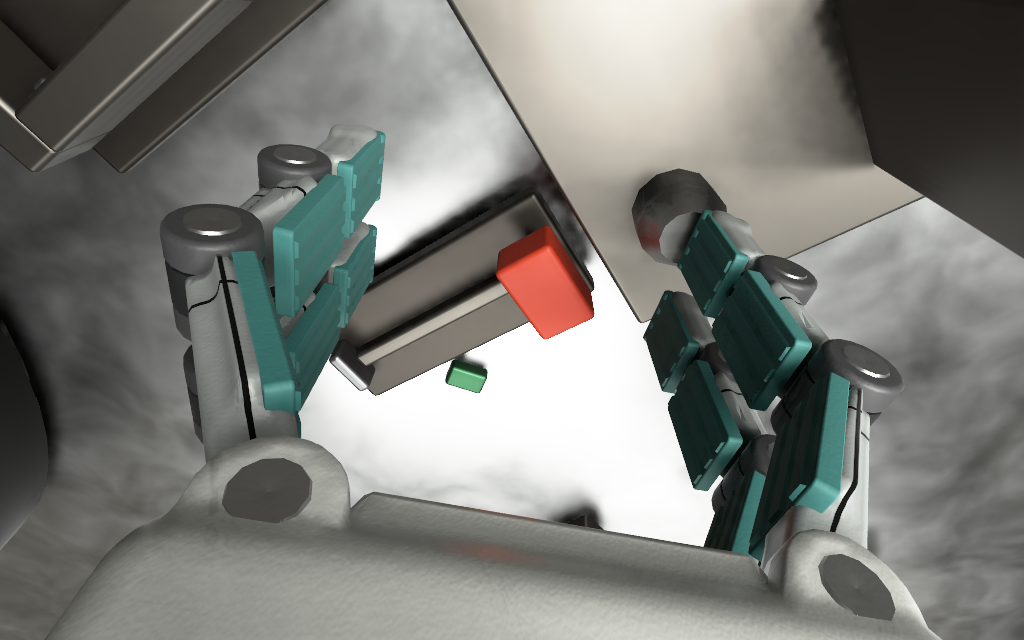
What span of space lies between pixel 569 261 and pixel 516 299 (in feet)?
0.078

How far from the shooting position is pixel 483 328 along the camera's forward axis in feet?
0.749

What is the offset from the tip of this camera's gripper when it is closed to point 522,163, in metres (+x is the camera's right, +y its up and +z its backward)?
(-0.001, 0.045, -0.054)

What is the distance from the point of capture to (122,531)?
0.359 meters

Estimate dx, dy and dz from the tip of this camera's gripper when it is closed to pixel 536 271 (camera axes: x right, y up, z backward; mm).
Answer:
(4, 1, -28)

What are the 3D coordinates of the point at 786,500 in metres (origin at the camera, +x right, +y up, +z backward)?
(0.040, -0.026, -0.077)

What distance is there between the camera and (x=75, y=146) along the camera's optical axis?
0.163 metres

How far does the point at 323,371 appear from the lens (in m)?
0.268

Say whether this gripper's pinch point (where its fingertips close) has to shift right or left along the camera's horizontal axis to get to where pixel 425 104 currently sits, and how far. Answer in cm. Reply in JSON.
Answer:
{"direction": "left", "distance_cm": 3.6}

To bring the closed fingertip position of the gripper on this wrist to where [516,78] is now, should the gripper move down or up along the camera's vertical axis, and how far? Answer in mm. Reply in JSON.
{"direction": "up", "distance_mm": 57}

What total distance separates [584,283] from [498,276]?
0.115 ft

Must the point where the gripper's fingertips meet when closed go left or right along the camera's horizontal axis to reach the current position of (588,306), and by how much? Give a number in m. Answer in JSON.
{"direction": "right", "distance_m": 0.022}

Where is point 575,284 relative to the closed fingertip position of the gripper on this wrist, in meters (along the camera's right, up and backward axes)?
(0.017, -0.003, -0.032)

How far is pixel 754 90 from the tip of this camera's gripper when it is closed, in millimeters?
87

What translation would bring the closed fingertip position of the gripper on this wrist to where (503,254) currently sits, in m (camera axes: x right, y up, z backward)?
(-0.008, 0.008, -0.038)

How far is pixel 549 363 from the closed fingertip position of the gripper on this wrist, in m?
0.118

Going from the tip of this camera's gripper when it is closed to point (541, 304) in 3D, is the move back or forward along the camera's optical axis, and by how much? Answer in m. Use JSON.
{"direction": "forward", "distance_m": 0.036}

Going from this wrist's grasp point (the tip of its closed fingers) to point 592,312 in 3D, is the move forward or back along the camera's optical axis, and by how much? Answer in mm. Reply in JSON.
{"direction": "forward", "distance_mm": 38}

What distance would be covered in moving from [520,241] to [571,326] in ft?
0.117

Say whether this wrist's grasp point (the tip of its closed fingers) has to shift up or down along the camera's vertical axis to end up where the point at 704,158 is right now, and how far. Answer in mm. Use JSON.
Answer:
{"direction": "up", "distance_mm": 37}
